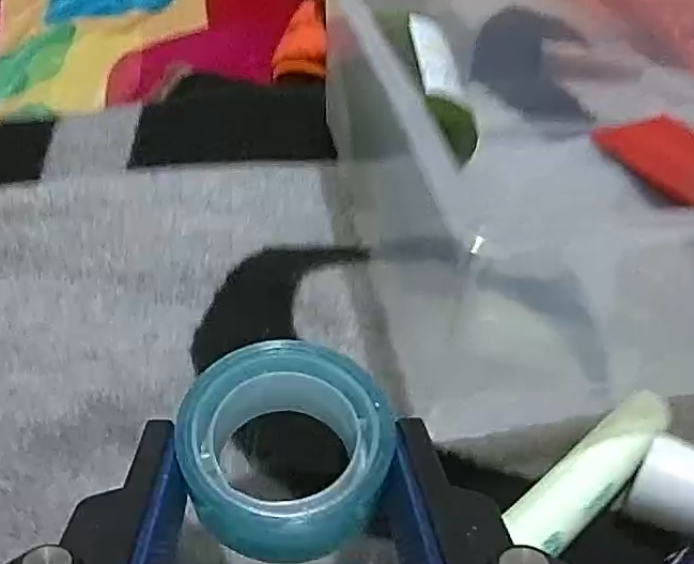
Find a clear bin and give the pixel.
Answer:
(662, 226)

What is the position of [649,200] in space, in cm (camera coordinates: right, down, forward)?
(12.1, -3.2, 24.1)

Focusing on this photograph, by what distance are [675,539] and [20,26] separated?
623 millimetres

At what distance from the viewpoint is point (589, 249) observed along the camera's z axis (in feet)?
0.38

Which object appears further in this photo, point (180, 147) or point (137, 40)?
point (137, 40)

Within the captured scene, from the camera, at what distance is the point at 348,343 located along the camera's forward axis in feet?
0.60

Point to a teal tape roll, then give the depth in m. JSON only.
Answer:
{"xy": [281, 451], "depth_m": 0.154}

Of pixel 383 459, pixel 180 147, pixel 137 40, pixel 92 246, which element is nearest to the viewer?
pixel 383 459

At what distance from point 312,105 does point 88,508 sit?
217mm

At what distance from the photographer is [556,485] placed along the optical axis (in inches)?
5.46

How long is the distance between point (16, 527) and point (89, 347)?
5.5 centimetres

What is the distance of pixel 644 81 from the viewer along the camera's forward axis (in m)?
0.28

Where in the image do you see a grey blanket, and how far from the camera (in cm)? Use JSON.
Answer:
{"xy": [32, 353], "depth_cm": 16.5}

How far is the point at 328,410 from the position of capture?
0.12m

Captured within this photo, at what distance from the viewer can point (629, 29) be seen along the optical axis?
0.26 meters

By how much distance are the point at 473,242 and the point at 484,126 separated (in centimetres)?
17.6

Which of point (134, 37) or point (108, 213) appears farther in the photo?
point (134, 37)

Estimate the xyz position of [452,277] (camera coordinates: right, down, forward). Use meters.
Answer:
(0.020, -0.001, 0.125)

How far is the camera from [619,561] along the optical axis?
13.9 cm

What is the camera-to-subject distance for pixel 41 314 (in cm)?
17.5
